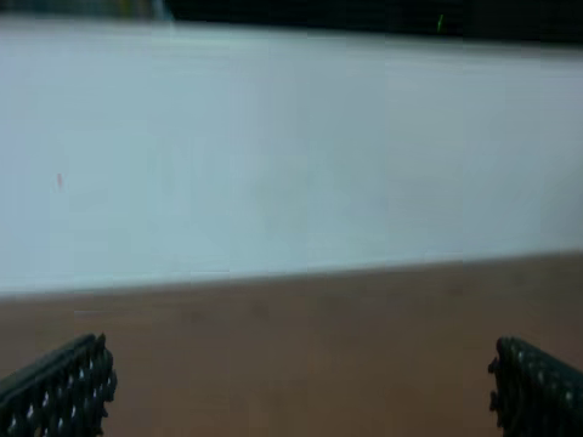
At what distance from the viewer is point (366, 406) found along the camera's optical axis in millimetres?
383

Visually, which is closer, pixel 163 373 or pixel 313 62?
pixel 163 373

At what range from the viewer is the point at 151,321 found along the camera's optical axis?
0.53 m

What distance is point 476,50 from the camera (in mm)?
625

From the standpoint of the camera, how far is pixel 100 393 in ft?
0.30

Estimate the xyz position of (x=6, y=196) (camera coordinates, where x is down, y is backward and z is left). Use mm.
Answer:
(-31, -554, 389)

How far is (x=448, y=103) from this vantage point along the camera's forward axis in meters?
0.64

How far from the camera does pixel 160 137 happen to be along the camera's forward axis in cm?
56.8

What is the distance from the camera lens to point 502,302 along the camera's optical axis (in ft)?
1.89

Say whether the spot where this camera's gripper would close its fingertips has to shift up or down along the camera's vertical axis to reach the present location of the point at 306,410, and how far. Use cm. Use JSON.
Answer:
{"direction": "down", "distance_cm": 15.2}

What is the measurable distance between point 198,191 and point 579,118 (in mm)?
689

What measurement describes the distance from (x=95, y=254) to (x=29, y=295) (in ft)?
0.37

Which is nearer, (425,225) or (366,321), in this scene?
(366,321)

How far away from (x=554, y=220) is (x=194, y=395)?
2.380ft

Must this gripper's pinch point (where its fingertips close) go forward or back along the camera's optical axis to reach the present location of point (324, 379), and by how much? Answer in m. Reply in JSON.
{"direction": "forward", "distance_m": 0.325}

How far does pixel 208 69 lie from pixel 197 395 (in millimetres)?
415

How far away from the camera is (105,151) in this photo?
0.56 meters

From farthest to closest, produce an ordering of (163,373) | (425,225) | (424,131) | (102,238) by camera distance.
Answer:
(425,225)
(424,131)
(102,238)
(163,373)

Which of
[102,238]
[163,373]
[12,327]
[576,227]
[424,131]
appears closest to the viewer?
[163,373]

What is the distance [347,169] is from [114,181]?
1.149 feet

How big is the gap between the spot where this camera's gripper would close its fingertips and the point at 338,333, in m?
0.43

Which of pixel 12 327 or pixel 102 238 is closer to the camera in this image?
pixel 12 327

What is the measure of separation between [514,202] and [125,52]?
687mm

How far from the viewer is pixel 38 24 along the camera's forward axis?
501mm

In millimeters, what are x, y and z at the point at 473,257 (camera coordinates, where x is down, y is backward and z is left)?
(75, -731, -345)

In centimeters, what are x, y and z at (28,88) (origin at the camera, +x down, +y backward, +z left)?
(-16.8, -52.1, 33.8)

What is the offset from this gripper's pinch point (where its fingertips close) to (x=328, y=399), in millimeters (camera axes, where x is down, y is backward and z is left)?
(148, -297, -34)
